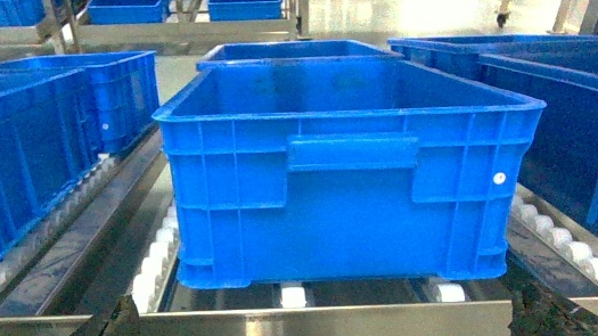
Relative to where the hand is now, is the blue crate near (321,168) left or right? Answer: Right
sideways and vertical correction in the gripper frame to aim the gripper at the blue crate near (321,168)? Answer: 2.8cm right, 6.8cm down
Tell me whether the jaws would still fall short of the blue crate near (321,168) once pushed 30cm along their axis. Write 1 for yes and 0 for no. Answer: 0
